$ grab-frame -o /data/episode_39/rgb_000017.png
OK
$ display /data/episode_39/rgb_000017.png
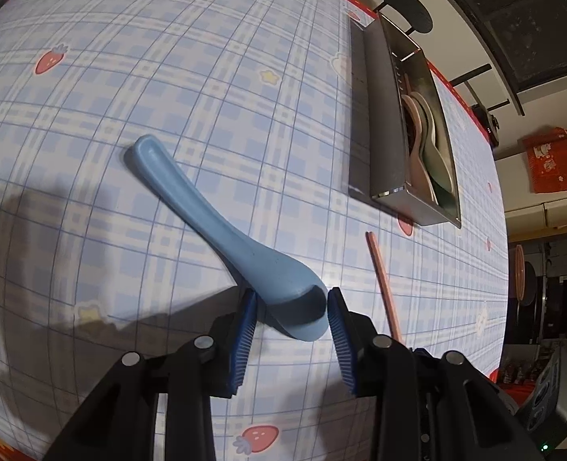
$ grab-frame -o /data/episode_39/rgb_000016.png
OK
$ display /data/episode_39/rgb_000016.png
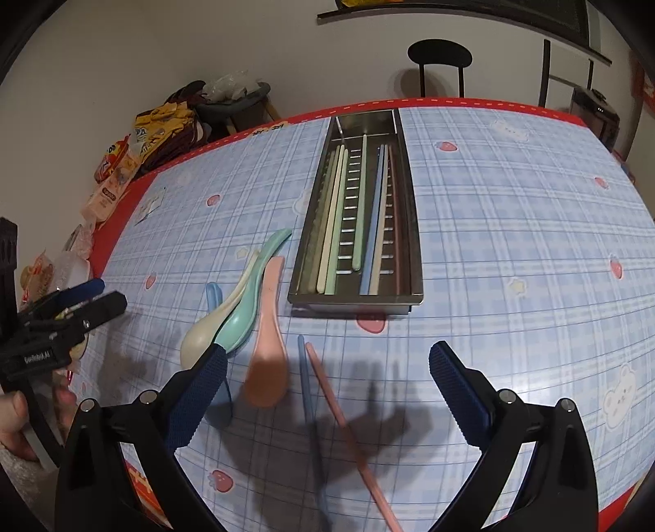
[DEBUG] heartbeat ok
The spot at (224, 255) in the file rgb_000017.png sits 12 centimetres from the camera.
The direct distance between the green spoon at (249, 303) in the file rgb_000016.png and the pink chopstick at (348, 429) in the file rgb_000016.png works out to 14 centimetres.
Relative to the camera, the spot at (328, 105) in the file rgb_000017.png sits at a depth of 18 centimetres.
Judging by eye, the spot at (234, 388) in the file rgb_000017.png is 6 centimetres from the camera.
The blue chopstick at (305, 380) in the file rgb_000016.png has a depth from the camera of 19 centimetres.
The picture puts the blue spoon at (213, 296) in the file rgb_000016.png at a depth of 25 centimetres.
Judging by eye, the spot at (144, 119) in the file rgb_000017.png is 11 centimetres from the camera.
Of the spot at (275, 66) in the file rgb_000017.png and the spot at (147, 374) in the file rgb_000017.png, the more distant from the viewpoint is the spot at (275, 66) in the file rgb_000017.png.
